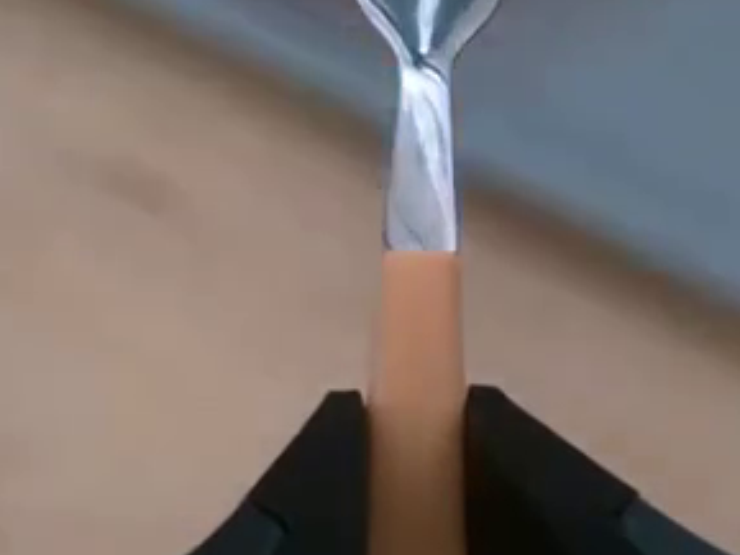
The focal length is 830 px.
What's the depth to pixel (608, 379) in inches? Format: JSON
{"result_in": 8}
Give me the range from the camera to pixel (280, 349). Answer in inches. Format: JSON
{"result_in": 8}
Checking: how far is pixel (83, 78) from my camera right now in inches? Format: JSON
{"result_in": 9}
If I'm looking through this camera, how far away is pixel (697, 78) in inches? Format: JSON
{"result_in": 9}
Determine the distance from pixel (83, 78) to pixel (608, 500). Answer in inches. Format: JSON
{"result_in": 8}
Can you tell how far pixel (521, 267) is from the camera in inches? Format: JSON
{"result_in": 8}
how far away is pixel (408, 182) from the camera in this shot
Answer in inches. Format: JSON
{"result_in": 4}
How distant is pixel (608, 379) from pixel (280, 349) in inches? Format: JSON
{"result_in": 3}
